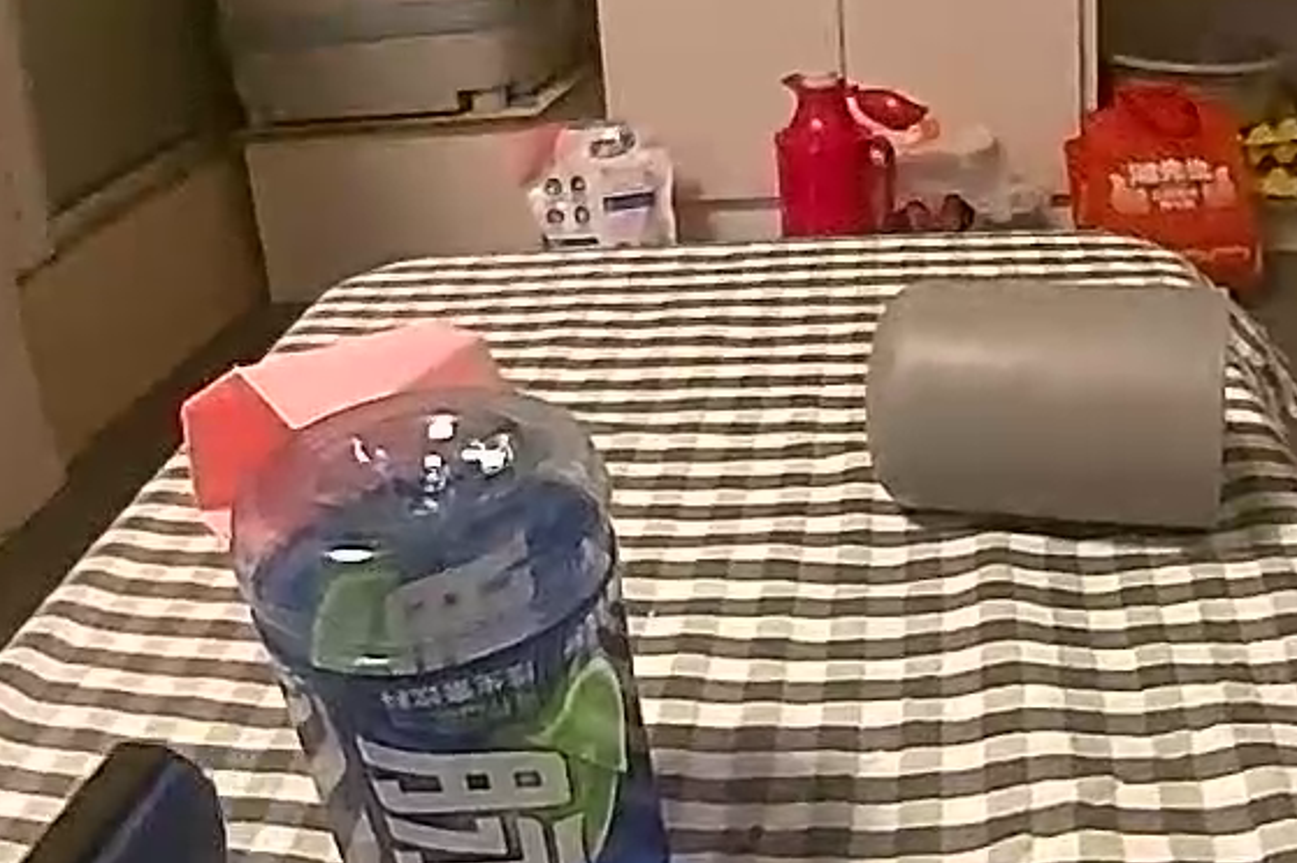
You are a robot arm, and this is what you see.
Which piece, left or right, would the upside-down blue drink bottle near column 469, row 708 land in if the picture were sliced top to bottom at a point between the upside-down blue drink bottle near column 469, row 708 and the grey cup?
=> left
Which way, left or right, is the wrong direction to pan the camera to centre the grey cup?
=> left
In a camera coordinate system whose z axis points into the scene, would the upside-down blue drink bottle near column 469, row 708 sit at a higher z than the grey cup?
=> no
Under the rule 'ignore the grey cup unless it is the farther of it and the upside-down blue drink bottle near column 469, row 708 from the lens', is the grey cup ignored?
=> no
